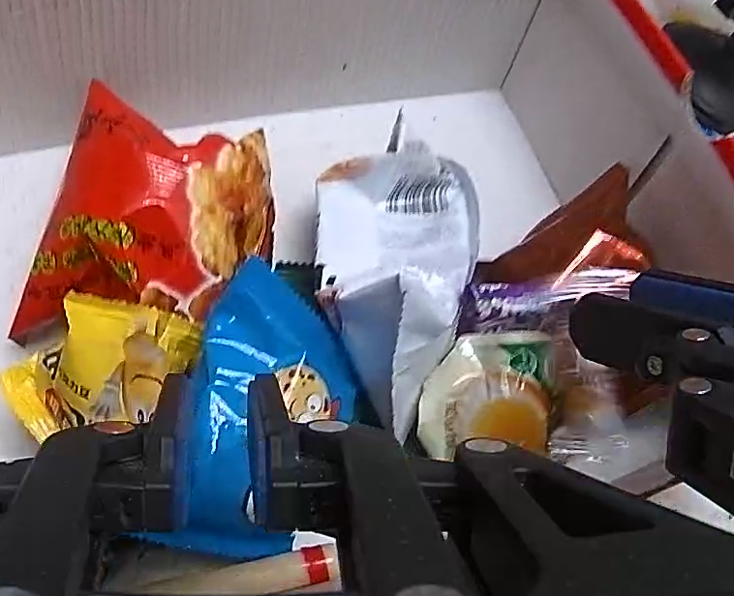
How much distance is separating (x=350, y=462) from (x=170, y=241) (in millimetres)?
140

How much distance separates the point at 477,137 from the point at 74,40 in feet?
0.637

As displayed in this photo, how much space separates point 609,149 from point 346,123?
0.122 m

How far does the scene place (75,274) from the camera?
8.58 inches

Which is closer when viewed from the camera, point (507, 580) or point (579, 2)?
point (507, 580)

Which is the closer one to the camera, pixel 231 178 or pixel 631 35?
pixel 231 178

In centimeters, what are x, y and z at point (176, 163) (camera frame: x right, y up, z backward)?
(-6.0, 4.3, -22.3)

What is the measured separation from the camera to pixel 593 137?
30.3 centimetres

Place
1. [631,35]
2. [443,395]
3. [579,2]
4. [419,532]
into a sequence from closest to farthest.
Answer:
[419,532], [443,395], [631,35], [579,2]

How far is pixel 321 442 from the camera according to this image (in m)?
0.107

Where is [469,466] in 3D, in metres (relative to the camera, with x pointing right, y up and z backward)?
(0.014, -0.023, -0.097)

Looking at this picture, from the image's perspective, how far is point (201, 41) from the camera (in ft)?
0.883

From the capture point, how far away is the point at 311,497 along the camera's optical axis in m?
0.101

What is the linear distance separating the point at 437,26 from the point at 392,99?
0.047 meters

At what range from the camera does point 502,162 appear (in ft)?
1.124

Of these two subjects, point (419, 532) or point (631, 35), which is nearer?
point (419, 532)

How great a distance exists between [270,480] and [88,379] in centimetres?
9.3

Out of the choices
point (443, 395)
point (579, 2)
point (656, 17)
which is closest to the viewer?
point (443, 395)

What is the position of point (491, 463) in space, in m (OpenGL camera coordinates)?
(0.018, -0.023, -0.098)

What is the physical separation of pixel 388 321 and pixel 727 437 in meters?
0.112

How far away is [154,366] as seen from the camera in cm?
19.4

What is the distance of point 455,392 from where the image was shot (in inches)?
9.38

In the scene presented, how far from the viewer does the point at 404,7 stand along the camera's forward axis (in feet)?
0.956
